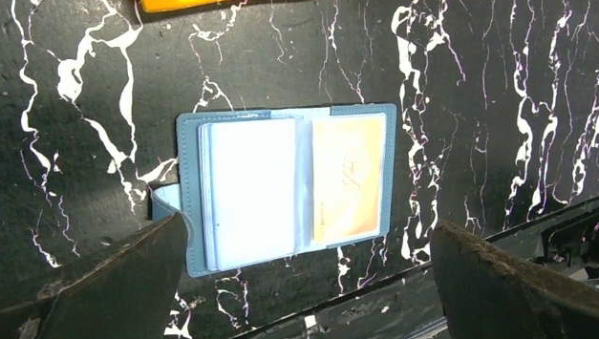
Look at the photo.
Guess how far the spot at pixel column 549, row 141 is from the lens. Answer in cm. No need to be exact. 41
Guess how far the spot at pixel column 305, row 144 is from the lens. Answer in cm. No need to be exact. 27
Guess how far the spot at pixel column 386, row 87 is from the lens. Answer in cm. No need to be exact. 30
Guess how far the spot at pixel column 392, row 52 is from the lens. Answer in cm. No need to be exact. 30
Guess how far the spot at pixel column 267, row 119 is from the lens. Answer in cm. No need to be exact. 26
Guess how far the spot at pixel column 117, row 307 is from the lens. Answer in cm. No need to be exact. 10
